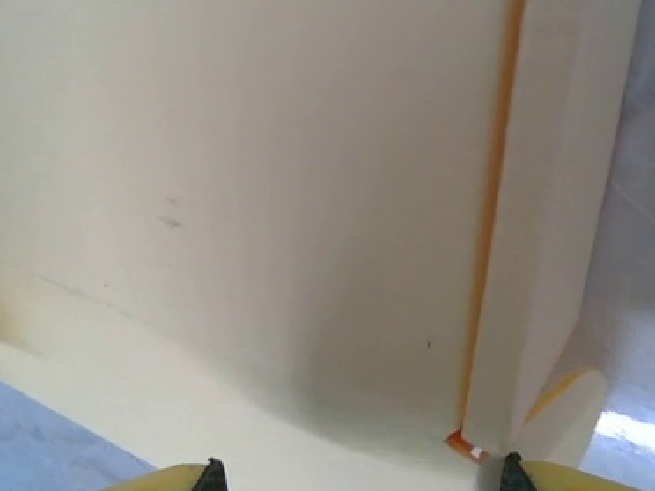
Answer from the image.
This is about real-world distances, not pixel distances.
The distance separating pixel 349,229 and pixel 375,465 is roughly 0.037 m.
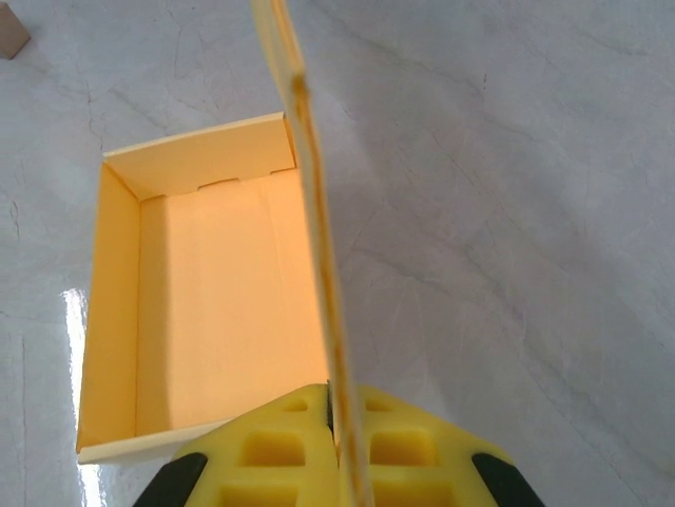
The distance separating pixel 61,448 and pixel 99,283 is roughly 0.088 m.
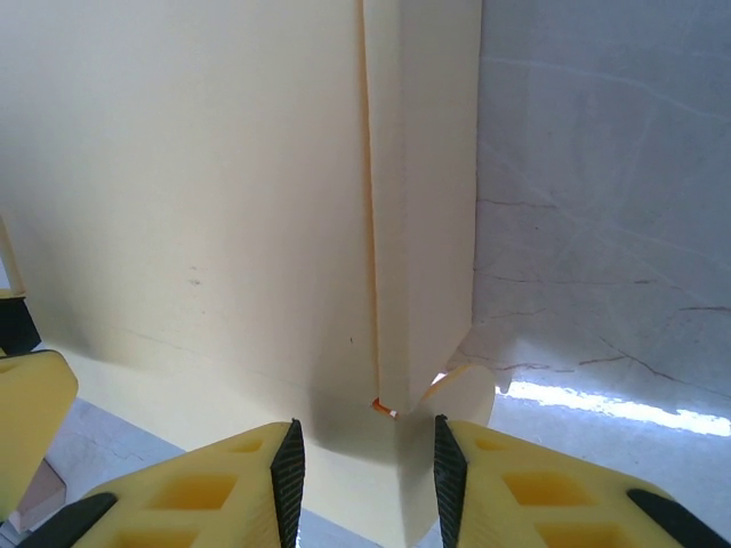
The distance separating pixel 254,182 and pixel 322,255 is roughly 0.019 m.
